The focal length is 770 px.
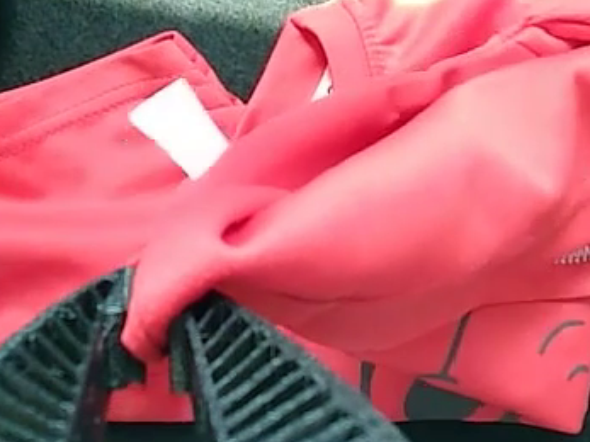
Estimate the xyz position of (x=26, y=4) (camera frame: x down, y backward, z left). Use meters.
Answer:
(-0.077, -0.264, 0.095)

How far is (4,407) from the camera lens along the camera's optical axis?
9.5cm

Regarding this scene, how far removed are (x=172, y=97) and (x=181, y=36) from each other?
2.0 cm

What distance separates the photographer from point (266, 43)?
0.853 feet

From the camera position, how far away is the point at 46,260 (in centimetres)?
24.9

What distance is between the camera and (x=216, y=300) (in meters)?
0.128

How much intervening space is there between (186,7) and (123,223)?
0.078 m

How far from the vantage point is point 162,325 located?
0.411ft

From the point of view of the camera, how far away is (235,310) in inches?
4.82

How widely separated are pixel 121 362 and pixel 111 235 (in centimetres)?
13.1

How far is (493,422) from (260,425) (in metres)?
0.181

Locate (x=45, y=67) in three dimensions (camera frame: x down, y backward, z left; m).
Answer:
(-0.054, -0.265, 0.088)

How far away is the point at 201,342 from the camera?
0.116 m

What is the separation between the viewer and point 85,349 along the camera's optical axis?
11.0 cm

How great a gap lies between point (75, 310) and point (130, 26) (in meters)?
0.167

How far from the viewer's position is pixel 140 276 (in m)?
0.132

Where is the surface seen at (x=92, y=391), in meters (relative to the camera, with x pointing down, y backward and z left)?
(0.024, -0.108, 0.028)
